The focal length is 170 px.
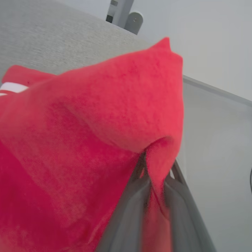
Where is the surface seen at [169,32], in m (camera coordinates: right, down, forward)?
(0.141, -0.306, 0.549)

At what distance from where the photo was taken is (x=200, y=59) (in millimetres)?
636

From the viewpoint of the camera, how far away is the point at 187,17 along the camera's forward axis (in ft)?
1.623

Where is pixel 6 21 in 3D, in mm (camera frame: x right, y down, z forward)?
(-149, -131, 236)

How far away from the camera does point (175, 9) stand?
0.481 meters

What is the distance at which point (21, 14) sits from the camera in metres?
0.248

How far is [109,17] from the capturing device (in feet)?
1.516

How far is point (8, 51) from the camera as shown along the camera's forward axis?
0.221m

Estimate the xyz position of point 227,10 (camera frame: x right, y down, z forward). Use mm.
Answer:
(295, -340, 461)

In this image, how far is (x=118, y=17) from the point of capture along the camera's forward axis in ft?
1.550

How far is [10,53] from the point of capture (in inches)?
8.72

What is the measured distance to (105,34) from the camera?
11.49 inches
